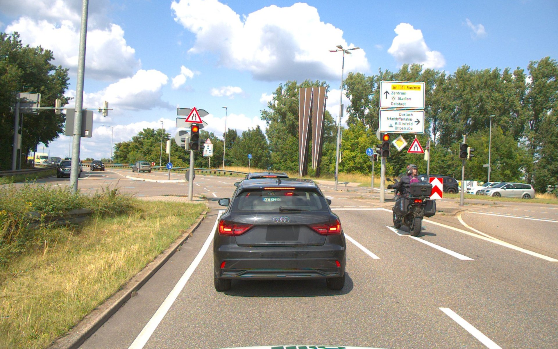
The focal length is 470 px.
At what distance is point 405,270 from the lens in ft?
24.3

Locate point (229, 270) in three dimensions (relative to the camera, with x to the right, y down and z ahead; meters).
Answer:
(-0.65, 1.13, 5.61)

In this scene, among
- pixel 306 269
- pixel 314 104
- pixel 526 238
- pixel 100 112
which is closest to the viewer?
pixel 306 269

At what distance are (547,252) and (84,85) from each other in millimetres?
10587

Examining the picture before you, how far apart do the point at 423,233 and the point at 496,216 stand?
8202mm

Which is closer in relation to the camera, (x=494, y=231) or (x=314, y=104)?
(x=494, y=231)

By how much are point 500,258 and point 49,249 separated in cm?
775

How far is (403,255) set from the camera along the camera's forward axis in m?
8.78

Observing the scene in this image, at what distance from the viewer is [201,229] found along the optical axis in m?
12.4

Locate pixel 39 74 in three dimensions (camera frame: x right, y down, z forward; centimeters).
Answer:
(-2289, -870, 4410)

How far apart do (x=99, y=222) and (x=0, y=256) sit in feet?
15.3

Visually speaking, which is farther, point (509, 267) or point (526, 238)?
point (526, 238)

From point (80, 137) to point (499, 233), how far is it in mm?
10626

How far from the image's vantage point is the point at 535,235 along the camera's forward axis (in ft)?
40.5

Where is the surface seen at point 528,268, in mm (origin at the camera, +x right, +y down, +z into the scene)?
(4106, 1545, 7861)

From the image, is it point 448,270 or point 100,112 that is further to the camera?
point 100,112

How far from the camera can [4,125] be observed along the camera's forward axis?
40.0 m

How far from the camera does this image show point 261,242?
5746mm

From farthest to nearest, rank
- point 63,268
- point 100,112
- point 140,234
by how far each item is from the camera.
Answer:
point 100,112 → point 140,234 → point 63,268

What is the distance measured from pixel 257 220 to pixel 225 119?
182ft

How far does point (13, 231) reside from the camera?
267 inches

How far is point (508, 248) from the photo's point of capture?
9.84 m

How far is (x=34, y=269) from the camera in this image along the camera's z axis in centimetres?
604
